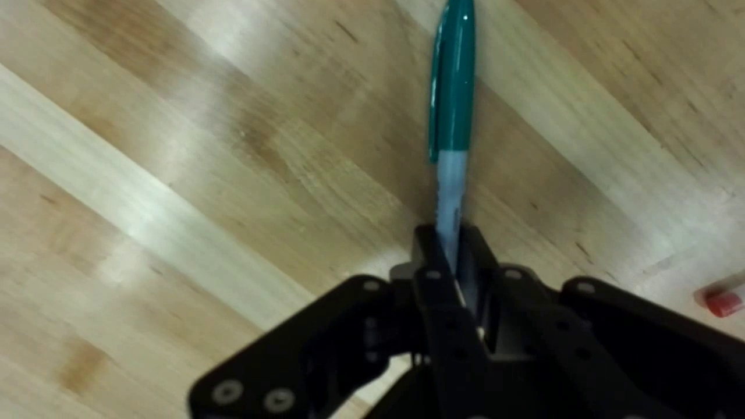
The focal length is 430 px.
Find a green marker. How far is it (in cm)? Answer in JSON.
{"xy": [454, 57], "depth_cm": 15.0}
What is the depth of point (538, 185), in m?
0.169
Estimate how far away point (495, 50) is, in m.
0.156
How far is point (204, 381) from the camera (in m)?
0.084
